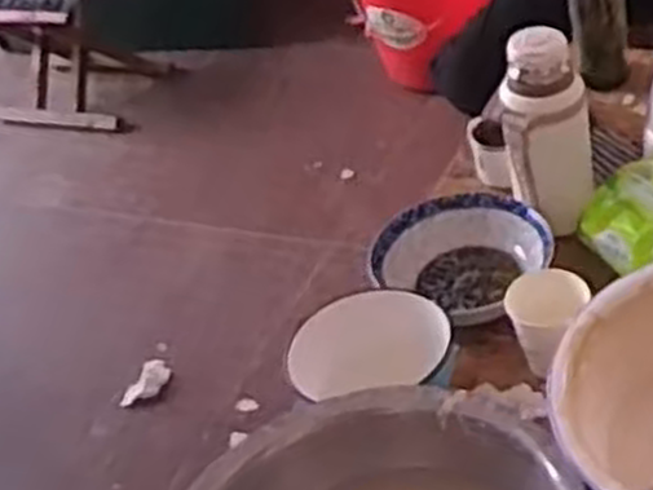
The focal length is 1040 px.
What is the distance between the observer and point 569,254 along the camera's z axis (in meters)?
0.980

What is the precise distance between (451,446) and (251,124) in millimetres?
1376

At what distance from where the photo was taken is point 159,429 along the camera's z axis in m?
1.538

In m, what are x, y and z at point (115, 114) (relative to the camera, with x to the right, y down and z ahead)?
(-0.382, -0.247, 2.245)

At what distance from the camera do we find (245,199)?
1976 mm

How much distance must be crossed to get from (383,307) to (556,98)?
0.241m

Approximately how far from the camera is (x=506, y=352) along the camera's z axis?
0.911 metres

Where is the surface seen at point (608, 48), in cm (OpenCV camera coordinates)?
(31.0, -22.1, 114.3)

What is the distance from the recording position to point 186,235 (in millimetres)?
1838

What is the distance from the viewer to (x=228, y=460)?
2.537ft

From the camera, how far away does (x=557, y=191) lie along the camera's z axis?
3.117 ft

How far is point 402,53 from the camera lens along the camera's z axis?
1.994 m

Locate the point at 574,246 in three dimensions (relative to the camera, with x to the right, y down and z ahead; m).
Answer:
(0.234, -0.001, 0.979)

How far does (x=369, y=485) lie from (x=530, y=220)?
315 mm

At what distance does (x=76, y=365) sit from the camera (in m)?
1.655
